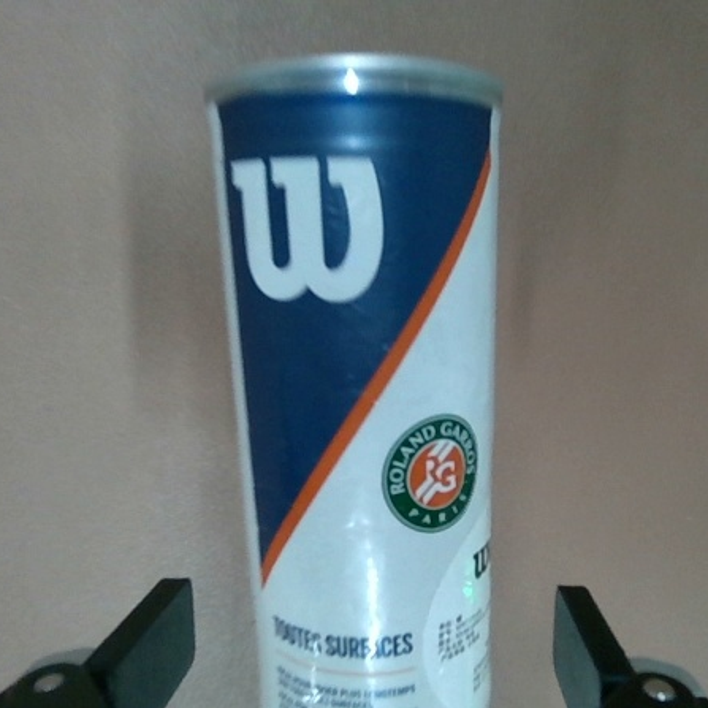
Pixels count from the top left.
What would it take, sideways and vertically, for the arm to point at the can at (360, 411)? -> 2 mm to the left, 58 mm up
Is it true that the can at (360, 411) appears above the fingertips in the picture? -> yes
